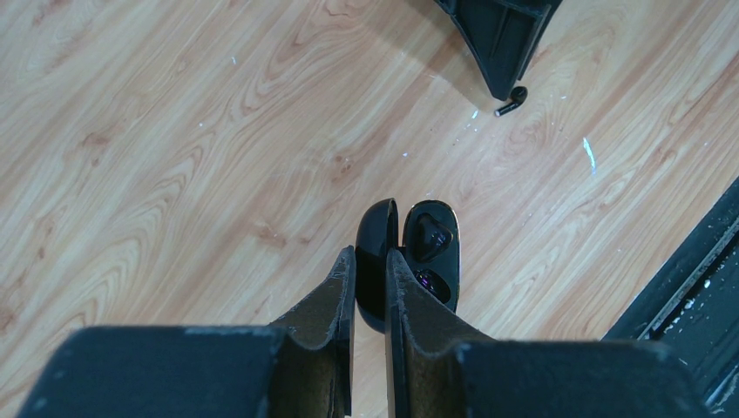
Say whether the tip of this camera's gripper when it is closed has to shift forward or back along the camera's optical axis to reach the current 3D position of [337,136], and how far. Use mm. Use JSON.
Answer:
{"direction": "forward", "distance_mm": 184}

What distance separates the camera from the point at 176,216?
337 mm

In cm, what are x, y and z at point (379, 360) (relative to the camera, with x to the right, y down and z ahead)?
(0.3, 13.2, 33.4)

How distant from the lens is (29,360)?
0.341 metres

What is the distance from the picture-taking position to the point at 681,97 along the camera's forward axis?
0.326m

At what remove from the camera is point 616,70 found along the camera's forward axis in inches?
12.90

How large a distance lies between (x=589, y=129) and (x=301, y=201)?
262mm

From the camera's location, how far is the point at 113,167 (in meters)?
0.338

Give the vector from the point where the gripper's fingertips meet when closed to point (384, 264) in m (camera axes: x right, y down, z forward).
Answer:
(0.005, 0.001, -0.011)

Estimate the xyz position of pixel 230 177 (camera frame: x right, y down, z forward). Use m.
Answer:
(-0.130, -0.032, 0.336)

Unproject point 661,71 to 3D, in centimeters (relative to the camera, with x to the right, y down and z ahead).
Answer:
(25.0, -12.4, 32.7)

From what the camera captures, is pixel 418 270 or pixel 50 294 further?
pixel 50 294

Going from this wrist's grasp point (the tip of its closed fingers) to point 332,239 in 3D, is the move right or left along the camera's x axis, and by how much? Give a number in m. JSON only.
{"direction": "left", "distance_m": 0.037}

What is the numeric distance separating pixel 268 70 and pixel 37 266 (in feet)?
0.908

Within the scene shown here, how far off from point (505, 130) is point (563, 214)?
90 millimetres

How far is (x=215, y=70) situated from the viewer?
336 millimetres

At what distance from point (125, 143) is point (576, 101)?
40.4 cm

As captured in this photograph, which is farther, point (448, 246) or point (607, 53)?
point (607, 53)

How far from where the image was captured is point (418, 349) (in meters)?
0.058

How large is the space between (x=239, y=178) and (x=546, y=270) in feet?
0.932

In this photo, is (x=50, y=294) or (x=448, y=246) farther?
(x=50, y=294)

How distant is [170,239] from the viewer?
337mm

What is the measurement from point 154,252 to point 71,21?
224 mm

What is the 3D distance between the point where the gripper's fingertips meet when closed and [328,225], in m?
0.190

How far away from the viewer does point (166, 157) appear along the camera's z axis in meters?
0.337
